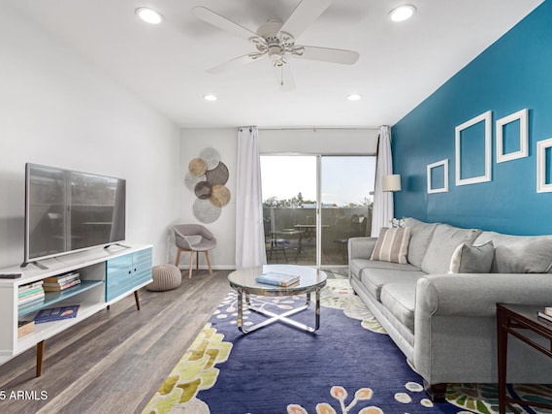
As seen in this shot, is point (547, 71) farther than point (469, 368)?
Yes

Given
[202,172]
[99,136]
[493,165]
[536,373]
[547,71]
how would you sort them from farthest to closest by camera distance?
[202,172]
[99,136]
[493,165]
[547,71]
[536,373]

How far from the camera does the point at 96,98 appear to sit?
9.98ft

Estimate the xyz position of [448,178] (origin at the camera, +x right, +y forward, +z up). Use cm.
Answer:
(193, 319, 31)

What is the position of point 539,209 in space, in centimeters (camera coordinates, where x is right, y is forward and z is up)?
(186, 198, -2)

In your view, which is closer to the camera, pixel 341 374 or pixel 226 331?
pixel 341 374

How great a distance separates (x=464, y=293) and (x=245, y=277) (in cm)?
168

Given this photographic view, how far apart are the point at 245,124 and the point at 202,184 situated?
1.28 m

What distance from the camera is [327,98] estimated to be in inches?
147

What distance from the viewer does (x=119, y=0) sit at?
204 cm

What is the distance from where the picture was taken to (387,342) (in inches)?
88.6

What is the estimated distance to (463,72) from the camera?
2852 millimetres

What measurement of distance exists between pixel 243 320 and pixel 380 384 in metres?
1.39

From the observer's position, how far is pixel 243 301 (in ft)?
11.0

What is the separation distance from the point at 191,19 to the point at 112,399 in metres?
2.54

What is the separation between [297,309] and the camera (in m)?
2.94

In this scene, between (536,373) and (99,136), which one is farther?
(99,136)

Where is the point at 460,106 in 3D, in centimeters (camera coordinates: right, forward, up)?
(189, 291, 103)

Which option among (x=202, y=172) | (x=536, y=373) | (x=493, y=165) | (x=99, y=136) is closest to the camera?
(x=536, y=373)

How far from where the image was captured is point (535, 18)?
1.99m

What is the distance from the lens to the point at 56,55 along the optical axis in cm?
254

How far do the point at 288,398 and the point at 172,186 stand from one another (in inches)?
159

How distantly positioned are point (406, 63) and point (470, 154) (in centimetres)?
108
